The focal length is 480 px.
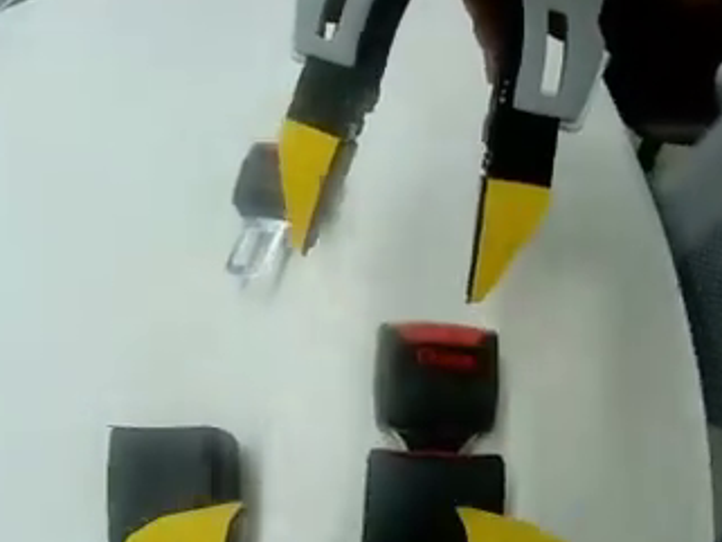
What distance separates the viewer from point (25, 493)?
16.9cm

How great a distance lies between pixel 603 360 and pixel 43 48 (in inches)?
24.24

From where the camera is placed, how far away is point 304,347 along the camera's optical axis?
0.213 m

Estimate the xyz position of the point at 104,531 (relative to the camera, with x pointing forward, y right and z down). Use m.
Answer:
(0.163, -0.110, 0.113)

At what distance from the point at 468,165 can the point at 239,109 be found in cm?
16.3

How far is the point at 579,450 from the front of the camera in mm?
181

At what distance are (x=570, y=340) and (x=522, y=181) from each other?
0.103 meters

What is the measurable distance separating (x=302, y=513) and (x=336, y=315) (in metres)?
0.091

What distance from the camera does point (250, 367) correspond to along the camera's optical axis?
20.8cm

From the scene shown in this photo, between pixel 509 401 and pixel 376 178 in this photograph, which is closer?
pixel 509 401

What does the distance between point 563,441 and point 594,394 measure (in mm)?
28

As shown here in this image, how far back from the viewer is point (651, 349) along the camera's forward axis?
8.11 inches

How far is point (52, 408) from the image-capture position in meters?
0.194

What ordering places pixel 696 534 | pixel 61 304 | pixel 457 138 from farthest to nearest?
pixel 457 138 > pixel 61 304 > pixel 696 534

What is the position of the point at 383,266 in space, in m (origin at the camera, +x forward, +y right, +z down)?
(0.237, 0.011, -0.002)

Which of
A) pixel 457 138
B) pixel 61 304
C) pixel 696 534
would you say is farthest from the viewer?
pixel 457 138

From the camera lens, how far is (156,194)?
0.889ft

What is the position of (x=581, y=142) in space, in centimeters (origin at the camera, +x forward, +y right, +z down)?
(28.9, 14.9, -8.6)

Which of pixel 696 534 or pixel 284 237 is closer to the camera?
pixel 696 534

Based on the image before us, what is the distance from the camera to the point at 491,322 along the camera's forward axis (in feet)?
0.714

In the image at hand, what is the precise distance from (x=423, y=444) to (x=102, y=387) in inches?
5.98

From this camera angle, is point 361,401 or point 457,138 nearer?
point 361,401

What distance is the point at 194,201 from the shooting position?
26.6 centimetres
